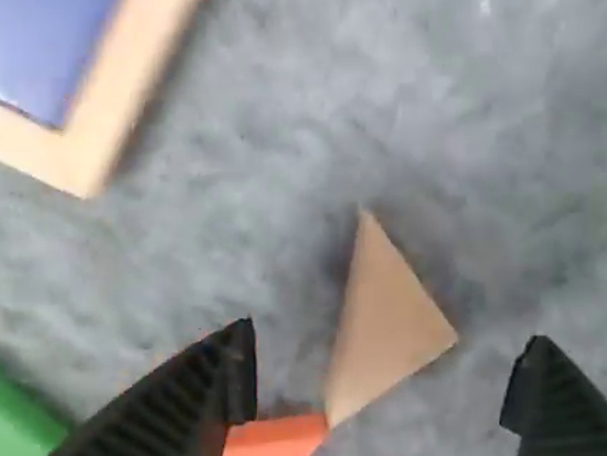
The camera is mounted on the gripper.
Looking at this photo, is pixel (x=48, y=136) farther from the camera than pixel (x=497, y=422)? (Y/N) N
I need the actual distance from the pale wooden triangle at (x=386, y=310) to the square wooden tray at (x=138, y=38), not the on-screen one. Answer in meters. 0.068
I'd like to know the distance between pixel (x=333, y=248) and pixel (x=241, y=118). Answer in meters. 0.032
How far from the camera would you say the pale wooden triangle at (x=386, y=310) is (meters)? 0.128
How far off is pixel (x=497, y=422) from pixel (x=604, y=449) (meters)? 0.054
Of pixel (x=284, y=36) and pixel (x=604, y=449), which has the smaller depth? pixel (x=604, y=449)
Would you say pixel (x=241, y=118) lies more than 0.24 metres from where the camera is? (Y/N) N
nearer the camera? pixel (x=333, y=248) or the square wooden tray at (x=138, y=38) square wooden tray at (x=138, y=38)
